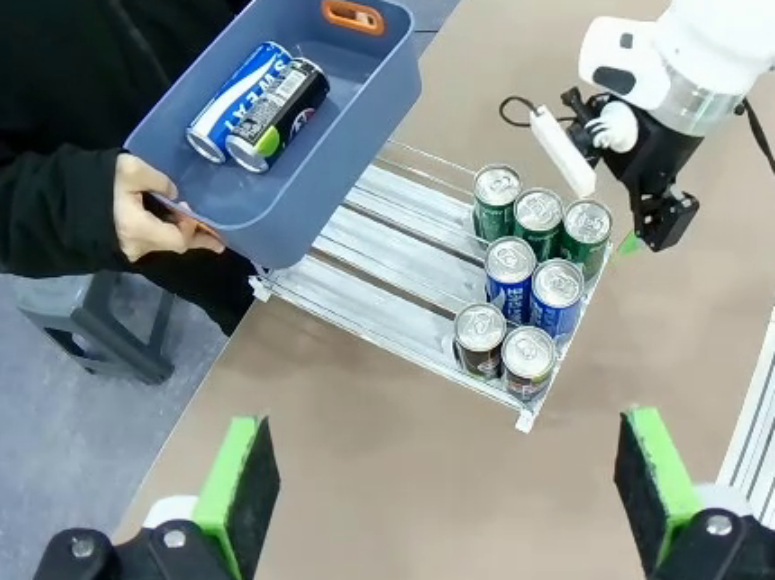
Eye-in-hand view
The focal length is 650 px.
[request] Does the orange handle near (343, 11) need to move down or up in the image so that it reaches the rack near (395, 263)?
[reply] Down
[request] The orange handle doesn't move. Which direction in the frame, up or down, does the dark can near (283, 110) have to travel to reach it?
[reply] Up
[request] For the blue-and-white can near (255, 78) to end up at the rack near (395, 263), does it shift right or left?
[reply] Right
